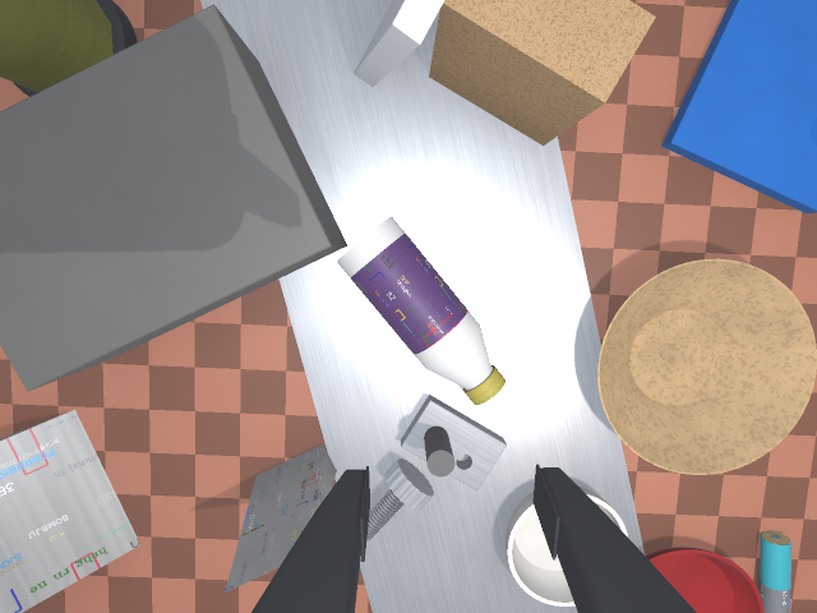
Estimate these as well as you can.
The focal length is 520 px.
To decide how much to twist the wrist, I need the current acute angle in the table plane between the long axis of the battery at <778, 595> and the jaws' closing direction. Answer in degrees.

87°

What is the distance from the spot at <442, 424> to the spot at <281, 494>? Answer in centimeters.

13 centimetres

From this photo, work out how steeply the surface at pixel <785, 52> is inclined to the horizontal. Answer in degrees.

0°

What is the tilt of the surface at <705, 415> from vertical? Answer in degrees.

47°

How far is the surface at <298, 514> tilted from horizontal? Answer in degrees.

77°

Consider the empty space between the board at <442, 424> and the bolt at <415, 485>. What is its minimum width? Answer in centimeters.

1 centimetre

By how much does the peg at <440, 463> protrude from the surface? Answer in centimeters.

5 centimetres

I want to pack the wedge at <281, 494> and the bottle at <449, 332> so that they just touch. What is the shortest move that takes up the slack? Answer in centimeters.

11 centimetres

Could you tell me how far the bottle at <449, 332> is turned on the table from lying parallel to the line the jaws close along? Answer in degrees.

51°

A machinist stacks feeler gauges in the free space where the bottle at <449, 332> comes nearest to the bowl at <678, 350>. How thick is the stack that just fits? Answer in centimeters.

6 centimetres

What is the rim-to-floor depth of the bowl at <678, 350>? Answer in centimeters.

4 centimetres

